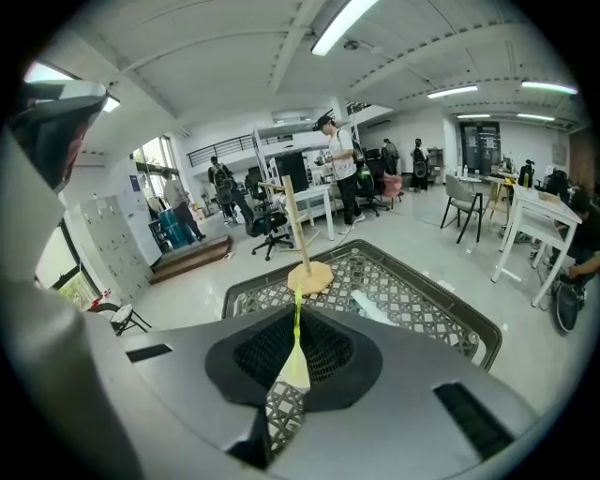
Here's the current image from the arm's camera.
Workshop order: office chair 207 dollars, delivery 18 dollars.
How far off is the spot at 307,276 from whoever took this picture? Around 0.48 m
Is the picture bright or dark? The room is brightly lit, though the fisheye view has black corners.
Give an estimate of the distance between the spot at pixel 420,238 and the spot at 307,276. Around 1.83 m
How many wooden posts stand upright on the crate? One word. One
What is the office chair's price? 207 dollars
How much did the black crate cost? I can't tell the crate's cost from the photo.
